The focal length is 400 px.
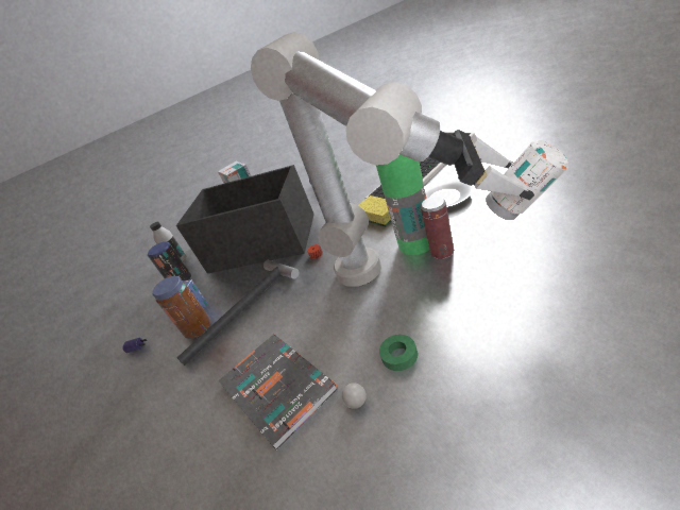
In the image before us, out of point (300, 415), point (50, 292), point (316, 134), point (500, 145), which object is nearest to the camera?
point (300, 415)

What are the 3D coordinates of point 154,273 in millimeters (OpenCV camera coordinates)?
(-577, 58, 1244)

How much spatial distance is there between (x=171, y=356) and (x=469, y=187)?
2.756 feet

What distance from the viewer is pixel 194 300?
0.909 m

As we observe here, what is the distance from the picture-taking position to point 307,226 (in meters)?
1.142

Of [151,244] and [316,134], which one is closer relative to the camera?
[316,134]

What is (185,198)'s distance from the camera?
169.2 centimetres

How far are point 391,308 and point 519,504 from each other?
0.396 metres

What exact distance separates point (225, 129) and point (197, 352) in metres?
1.874

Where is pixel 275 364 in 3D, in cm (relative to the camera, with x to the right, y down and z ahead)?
(-12.3, 21.1, 76.7)

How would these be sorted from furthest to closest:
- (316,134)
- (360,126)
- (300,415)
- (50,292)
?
(50,292)
(316,134)
(300,415)
(360,126)

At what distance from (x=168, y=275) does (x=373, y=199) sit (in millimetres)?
606

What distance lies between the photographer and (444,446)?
0.567 m

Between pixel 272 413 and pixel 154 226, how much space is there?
0.748 metres

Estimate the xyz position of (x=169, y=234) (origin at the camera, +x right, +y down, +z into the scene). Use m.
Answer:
(-0.516, -0.063, 1.208)

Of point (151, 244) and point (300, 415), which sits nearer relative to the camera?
point (300, 415)

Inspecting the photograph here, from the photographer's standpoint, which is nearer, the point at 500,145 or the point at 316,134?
the point at 316,134

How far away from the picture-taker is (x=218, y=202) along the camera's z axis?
1.221 m

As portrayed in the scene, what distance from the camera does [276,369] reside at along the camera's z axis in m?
0.758

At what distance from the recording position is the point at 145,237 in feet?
4.895

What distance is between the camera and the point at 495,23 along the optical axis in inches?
95.57

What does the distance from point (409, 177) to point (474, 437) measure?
1.590 feet

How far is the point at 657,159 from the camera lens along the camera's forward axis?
92.6cm
